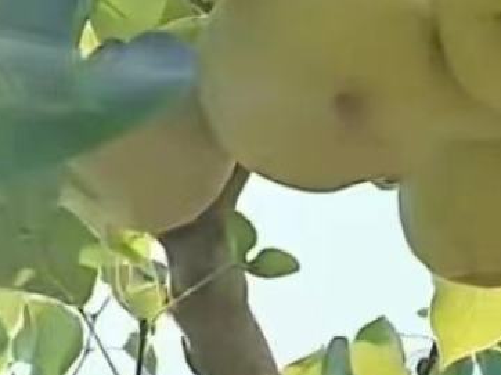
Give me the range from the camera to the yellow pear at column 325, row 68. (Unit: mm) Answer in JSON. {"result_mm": 954}
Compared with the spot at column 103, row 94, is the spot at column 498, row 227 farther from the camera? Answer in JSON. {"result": true}
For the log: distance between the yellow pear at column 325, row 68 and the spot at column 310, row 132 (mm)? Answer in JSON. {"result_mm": 30}
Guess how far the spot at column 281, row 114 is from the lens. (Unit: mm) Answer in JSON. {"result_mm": 978}
